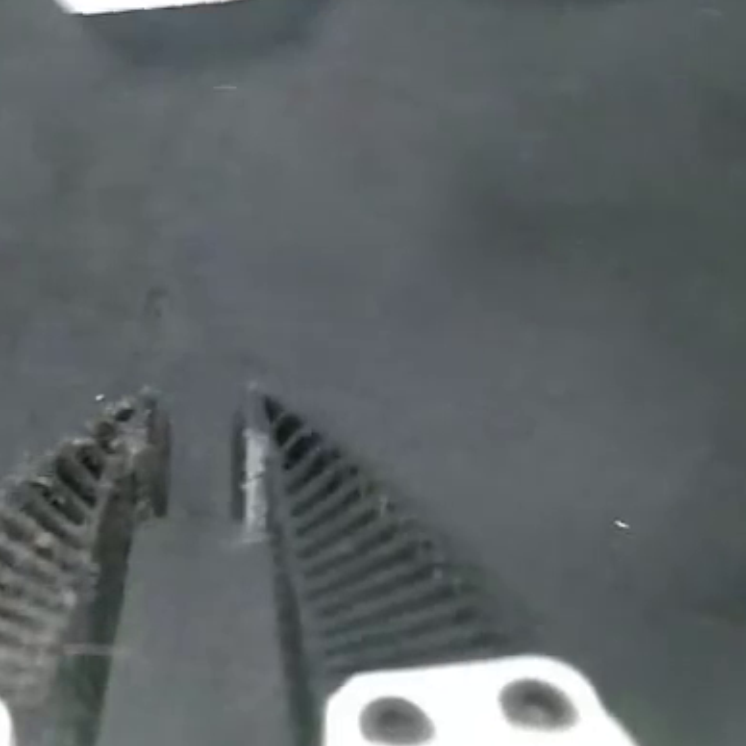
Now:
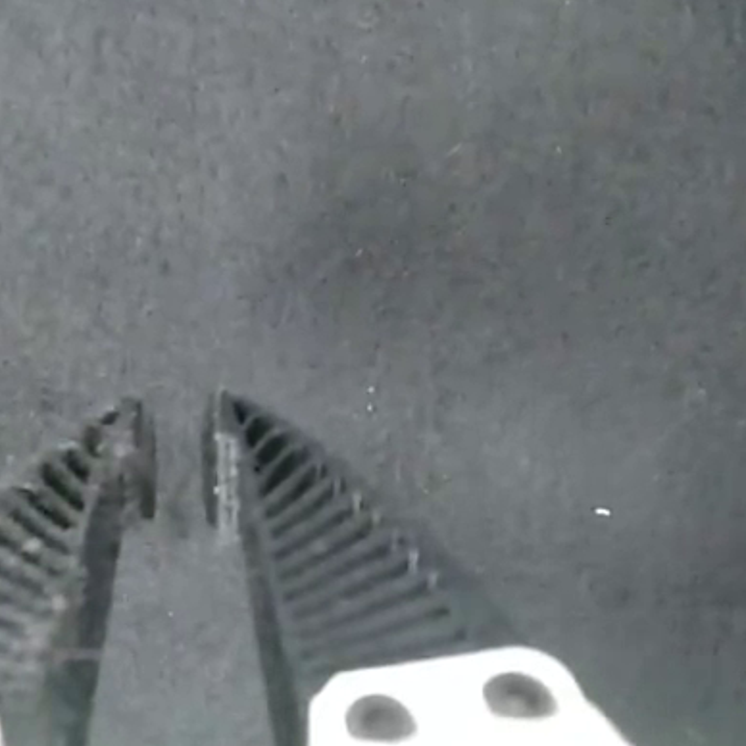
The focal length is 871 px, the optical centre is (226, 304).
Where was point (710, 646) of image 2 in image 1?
[657, 630]
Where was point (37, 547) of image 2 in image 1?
on the gripper
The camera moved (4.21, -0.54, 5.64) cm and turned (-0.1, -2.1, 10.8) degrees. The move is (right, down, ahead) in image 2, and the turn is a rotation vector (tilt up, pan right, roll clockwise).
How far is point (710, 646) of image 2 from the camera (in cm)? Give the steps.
Same point in image 1: (657, 630)
Lens distortion: small
With the camera's turn undone = (657, 630) rotated by (0.1, 2.1, -10.8) degrees = (752, 544)
Shift in y = 544 - 646 = -102 px
Pixels from centre = 544 - 304 = 240 px
Depth = (focal length * move down - pixels from centre * move ahead) / shift = (871 * (-0.54) - 240 * 5.64) / (-102) = (-470.34 - 1353.6) / (-102) = -1823.94 / (-102) = 17.9 cm
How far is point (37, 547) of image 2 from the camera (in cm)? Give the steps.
Same point in image 1: it moves with the camera, so can't triangulate
Estimated depth ≈ 9.7 cm
